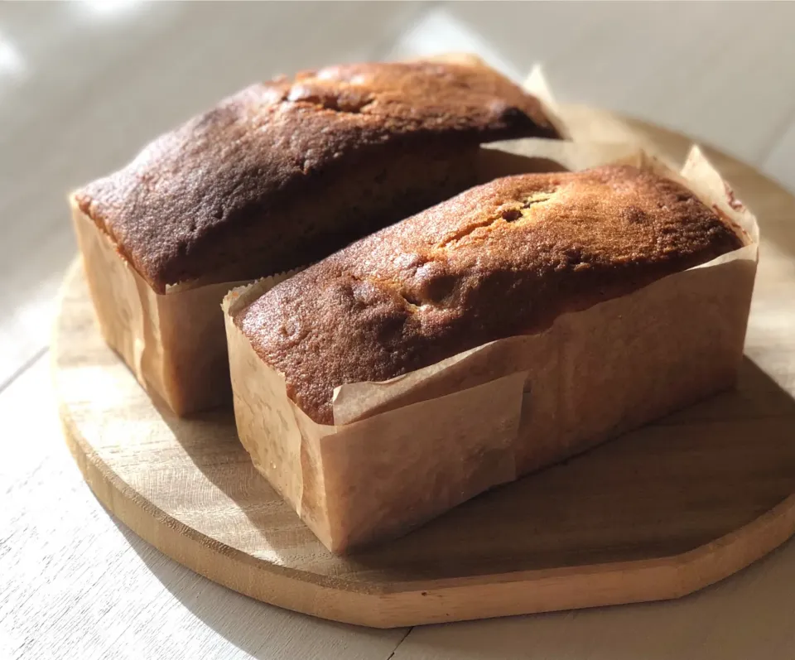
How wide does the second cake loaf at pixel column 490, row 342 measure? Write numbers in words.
nine centimetres
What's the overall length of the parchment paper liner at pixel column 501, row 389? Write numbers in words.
seventeen centimetres
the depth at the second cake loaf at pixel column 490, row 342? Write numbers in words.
fifty-one centimetres
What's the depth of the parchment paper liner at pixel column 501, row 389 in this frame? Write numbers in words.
fifty-two centimetres
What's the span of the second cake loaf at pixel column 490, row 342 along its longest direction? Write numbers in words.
eighteen centimetres
